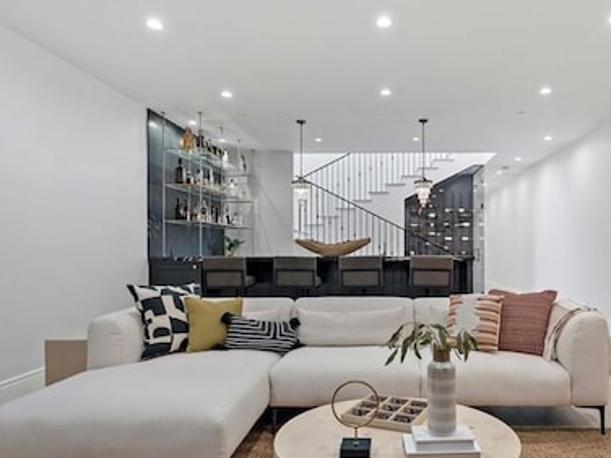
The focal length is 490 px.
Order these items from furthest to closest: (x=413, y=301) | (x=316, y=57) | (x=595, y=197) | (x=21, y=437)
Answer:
(x=595, y=197) → (x=316, y=57) → (x=413, y=301) → (x=21, y=437)

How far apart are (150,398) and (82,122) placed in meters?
3.59

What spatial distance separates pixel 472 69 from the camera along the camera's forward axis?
4551 mm

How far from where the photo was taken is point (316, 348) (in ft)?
11.4

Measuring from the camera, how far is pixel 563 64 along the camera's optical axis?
4334 millimetres

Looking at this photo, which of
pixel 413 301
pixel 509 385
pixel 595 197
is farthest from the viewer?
pixel 595 197

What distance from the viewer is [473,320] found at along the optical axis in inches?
128

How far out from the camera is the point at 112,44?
4.43 meters

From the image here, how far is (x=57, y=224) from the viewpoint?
4.75 m

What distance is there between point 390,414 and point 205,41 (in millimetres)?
3398

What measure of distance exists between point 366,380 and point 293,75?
321 cm

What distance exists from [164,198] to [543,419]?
17.3 feet

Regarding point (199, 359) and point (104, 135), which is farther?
point (104, 135)

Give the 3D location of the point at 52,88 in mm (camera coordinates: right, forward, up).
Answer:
(-2140, 4749, 1194)

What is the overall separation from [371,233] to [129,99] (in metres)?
5.23

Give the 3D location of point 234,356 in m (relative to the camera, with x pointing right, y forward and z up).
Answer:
(-0.43, 3.17, -0.82)

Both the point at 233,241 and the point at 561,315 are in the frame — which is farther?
the point at 233,241

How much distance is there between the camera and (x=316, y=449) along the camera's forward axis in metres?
1.75

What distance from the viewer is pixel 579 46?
3939 millimetres

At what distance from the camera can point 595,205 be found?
6518 millimetres

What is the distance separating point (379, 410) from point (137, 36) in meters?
3.54

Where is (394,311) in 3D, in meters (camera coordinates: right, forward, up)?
(0.67, 3.60, -0.62)

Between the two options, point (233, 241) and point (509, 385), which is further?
point (233, 241)
